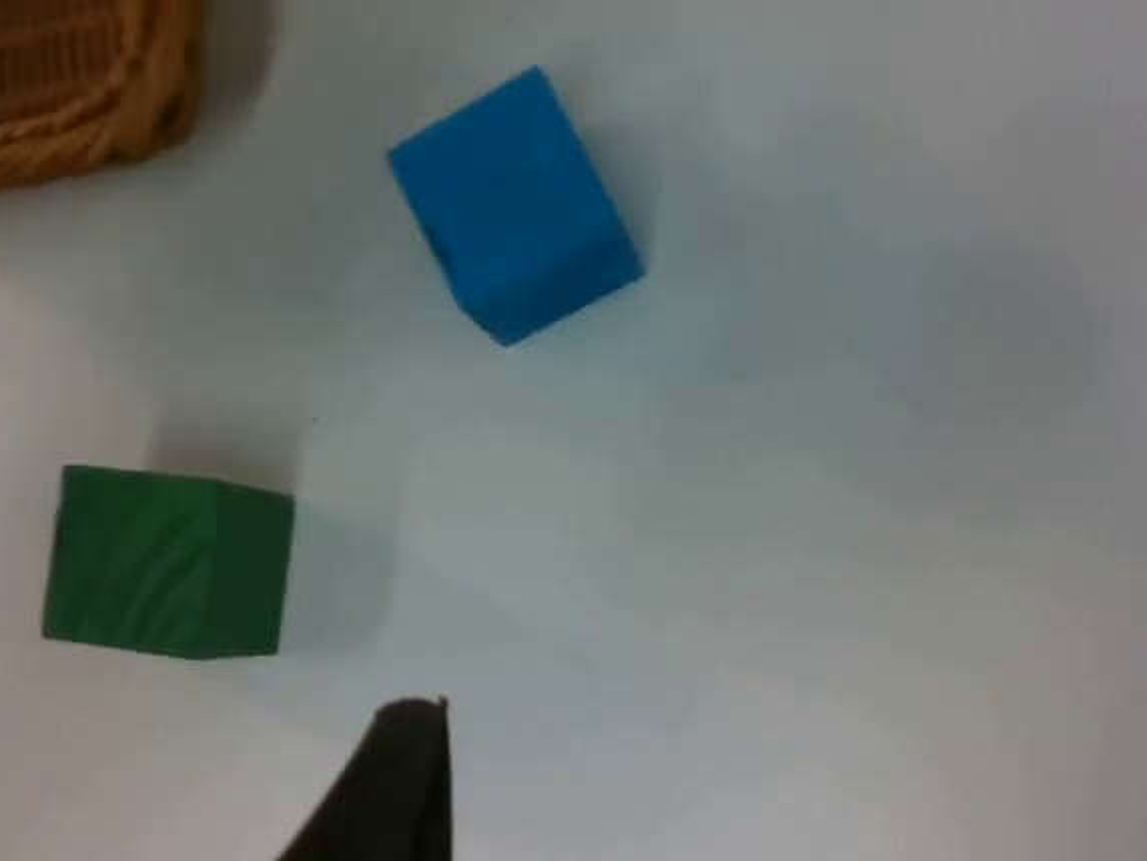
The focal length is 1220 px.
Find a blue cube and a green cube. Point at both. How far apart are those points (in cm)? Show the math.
Blue cube: pixel (526, 231), depth ~ 32.3 cm
Green cube: pixel (169, 566), depth ~ 33.5 cm
Offset across the image ~ 13.2 cm
Depth offset = 33.5 - 32.3 = 1.2 cm
Total distance = sqrt(offset across the image**2 + depth offset**2) = sqrt(13.2**2 + 1.2**2) = 13.3 cm
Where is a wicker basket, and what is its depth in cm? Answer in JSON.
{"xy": [31, 57], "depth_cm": 41.2}
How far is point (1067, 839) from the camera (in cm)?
32.1
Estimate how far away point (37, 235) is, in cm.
41.4
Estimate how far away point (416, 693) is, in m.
0.36
